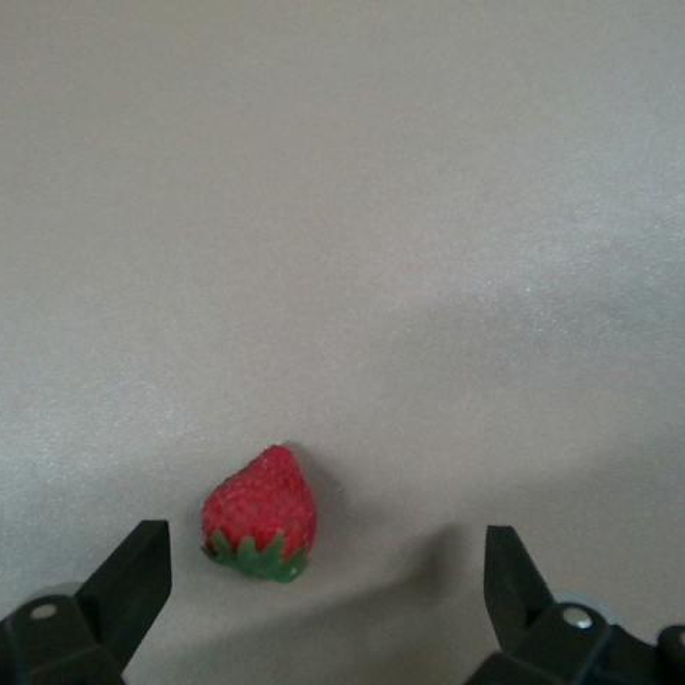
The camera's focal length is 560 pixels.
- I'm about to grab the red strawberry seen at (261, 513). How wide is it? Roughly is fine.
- Looks like 3cm.
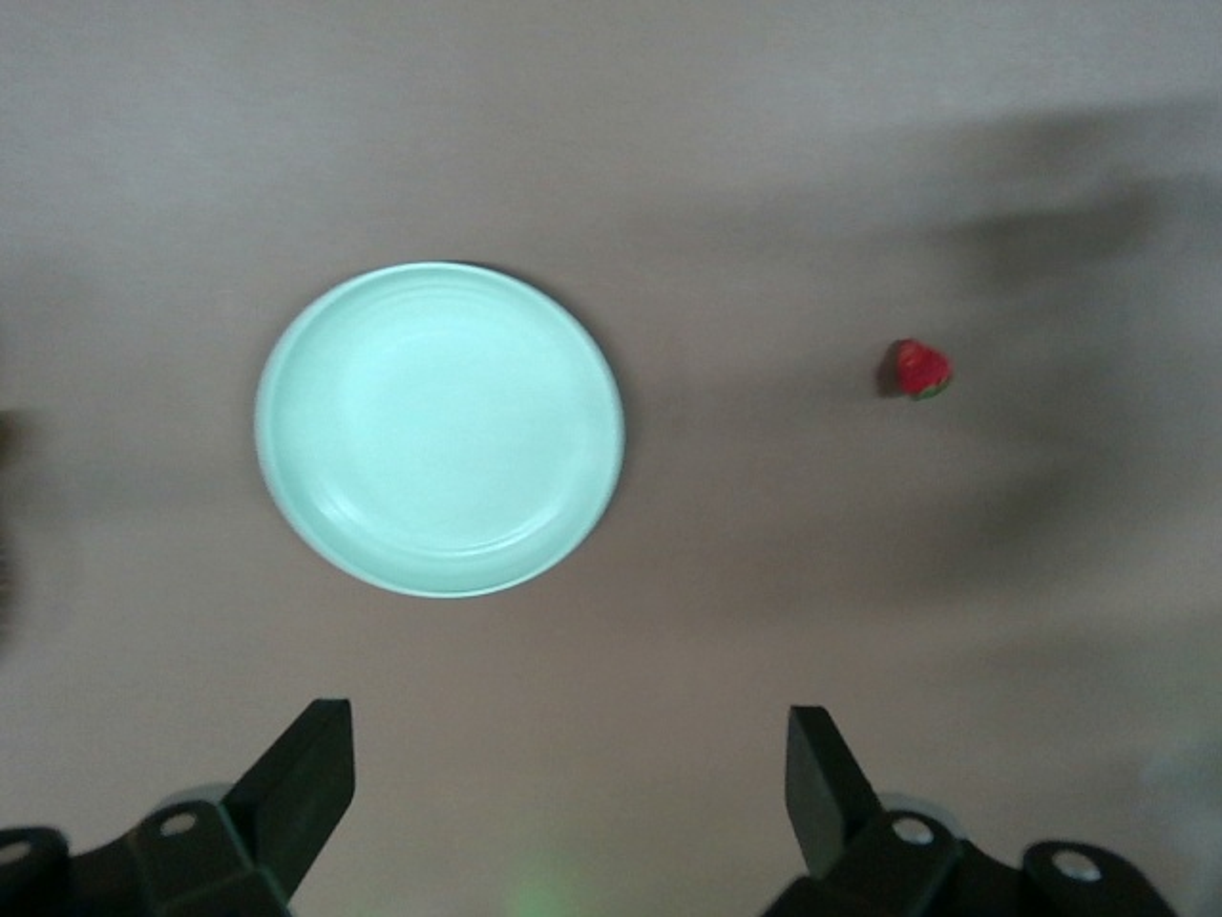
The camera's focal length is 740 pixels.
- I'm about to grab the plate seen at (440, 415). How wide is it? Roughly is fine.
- Looks like 20cm.
